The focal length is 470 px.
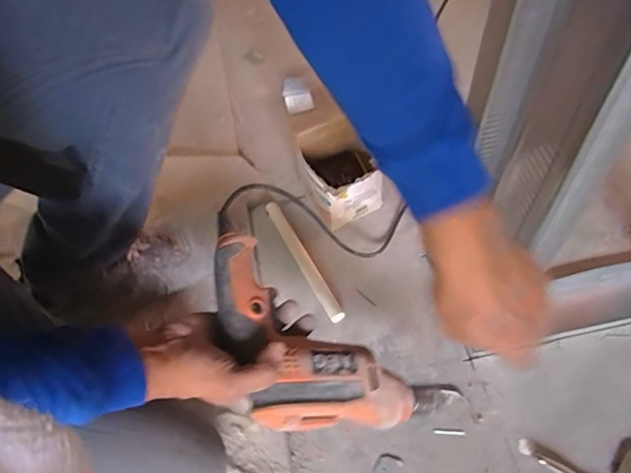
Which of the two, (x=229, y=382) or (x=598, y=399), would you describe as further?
(x=598, y=399)

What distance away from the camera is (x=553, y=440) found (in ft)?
1.777

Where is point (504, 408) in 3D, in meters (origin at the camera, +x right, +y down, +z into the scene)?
(0.228, 0.209, 0.564)

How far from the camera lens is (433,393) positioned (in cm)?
48.4

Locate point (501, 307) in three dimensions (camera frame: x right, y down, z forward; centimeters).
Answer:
(13.1, 5.1, 33.4)

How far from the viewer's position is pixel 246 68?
0.958 m

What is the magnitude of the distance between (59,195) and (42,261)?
18.0 cm

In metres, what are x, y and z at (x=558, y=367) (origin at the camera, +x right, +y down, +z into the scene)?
(0.307, 0.168, 0.596)

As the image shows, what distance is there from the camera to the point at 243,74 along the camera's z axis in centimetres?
94.6

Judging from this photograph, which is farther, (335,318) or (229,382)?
(335,318)

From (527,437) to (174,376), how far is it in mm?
417

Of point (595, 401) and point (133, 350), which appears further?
point (595, 401)

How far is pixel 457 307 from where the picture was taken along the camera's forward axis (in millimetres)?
340

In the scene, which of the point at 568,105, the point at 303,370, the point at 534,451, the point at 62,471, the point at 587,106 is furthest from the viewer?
the point at 534,451

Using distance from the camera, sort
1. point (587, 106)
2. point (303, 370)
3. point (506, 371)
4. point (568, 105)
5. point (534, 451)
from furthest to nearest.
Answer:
point (506, 371) → point (534, 451) → point (303, 370) → point (568, 105) → point (587, 106)

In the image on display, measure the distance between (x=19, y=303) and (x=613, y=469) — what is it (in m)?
0.634

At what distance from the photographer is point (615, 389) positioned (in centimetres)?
57.2

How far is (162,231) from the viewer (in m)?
0.659

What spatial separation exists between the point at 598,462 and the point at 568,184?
1.217 ft

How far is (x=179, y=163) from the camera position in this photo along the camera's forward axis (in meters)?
0.788

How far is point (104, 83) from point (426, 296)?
476 millimetres

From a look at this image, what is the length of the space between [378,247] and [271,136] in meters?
0.300

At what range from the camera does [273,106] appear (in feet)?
2.970
